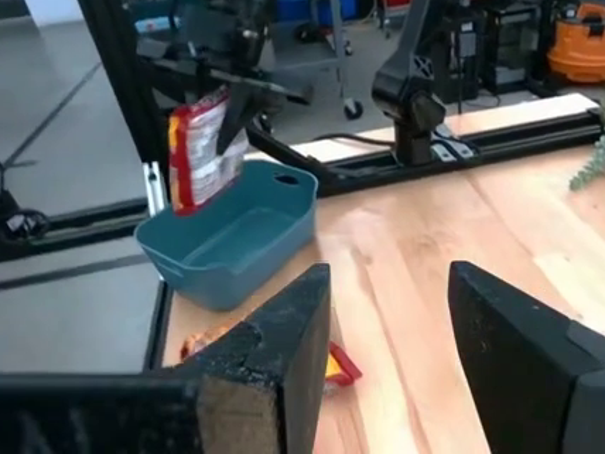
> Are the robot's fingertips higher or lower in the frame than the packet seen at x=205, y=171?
Lower.
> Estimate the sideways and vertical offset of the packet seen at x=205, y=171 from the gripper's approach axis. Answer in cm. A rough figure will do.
Left by 15 centimetres, down by 7 centimetres.
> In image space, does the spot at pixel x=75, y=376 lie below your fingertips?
Yes.
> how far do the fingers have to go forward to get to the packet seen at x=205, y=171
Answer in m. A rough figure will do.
Roughly 0.33 metres.
